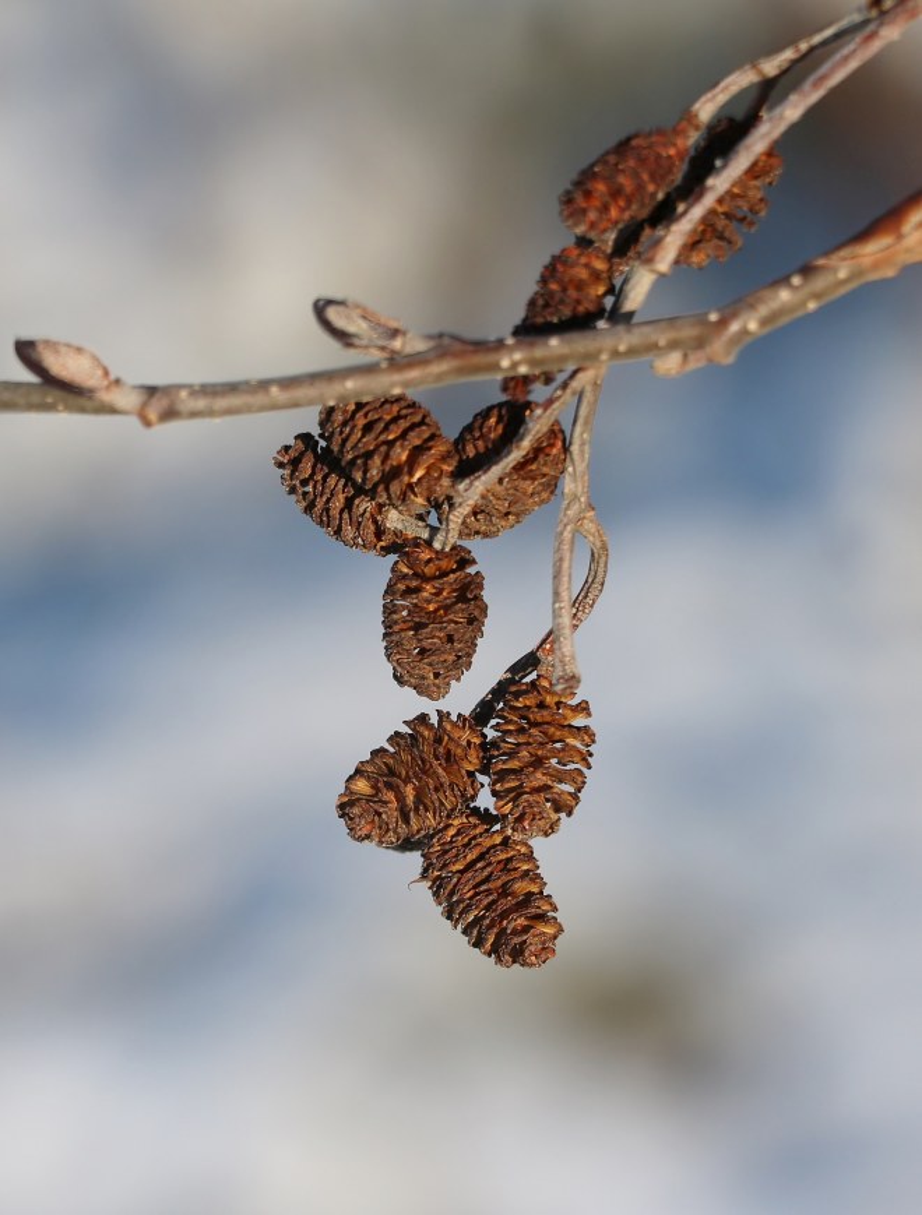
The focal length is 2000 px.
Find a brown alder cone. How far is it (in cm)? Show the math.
Location: (491, 891)
Edge pixels: (440, 826), (546, 961)
Size in pixels = √((546 − 440)² + (961 − 826)²) = 172 px
Real size ≈ 1.5 cm
Depth = focal length × real size ÷ size in pixels = 2000 × 1.5 ÷ 172 = 17.4 cm
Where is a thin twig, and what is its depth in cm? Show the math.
Location: (567, 536)
Edge pixels: (559, 690), (590, 374)
Size in pixels = √((590 − 559)² + (690 − 374)²) = 318 px
Real size ≈ 2.7 cm
Depth = focal length × real size ÷ size in pixels = 2000 × 2.7 ÷ 318 = 17.0 cm
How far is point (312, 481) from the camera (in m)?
0.185
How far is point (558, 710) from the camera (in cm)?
17.9
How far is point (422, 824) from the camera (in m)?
0.181
